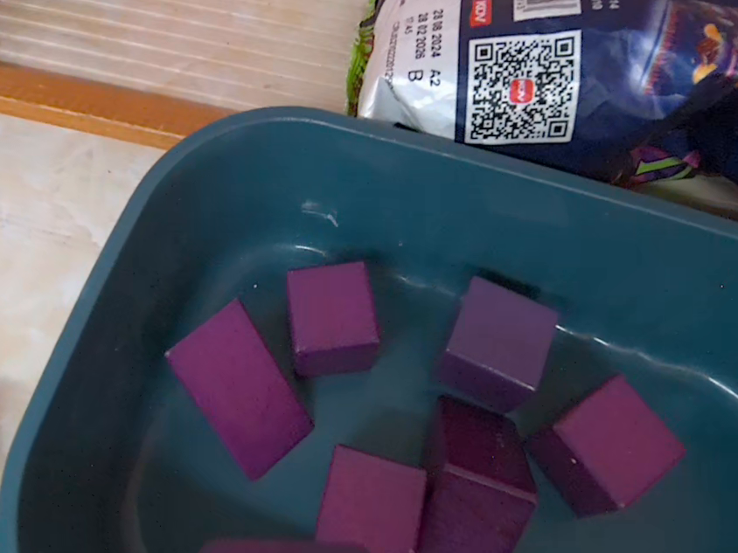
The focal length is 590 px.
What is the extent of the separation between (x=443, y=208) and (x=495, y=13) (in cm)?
5.9

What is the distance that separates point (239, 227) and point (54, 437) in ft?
0.324

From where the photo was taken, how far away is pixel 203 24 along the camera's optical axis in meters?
0.287

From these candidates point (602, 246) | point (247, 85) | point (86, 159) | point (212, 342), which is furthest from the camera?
point (247, 85)

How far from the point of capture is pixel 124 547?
0.595 feet

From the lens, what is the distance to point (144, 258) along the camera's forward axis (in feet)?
0.579

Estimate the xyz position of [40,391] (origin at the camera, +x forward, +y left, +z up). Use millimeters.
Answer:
(143, 87, -28)

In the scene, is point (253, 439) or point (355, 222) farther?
point (355, 222)

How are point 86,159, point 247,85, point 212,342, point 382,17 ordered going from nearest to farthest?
point 212,342, point 382,17, point 86,159, point 247,85

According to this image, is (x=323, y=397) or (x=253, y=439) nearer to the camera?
(x=253, y=439)

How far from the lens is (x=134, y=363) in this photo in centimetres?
18.6

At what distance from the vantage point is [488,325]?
0.205 m

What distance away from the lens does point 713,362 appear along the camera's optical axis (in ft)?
0.756

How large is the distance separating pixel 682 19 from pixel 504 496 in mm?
141

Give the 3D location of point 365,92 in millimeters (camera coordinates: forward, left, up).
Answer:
(206, 3, 59)

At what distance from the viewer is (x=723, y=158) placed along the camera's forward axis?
0.739 feet

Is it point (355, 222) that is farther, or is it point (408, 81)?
point (355, 222)

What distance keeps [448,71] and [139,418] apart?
0.150 metres

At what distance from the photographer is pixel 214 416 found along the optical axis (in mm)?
187

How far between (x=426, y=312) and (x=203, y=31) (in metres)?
0.171

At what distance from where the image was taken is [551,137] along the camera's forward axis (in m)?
0.199

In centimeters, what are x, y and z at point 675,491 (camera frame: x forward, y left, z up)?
(22.0, -10.3, -7.0)

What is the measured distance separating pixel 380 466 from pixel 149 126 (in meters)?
0.153
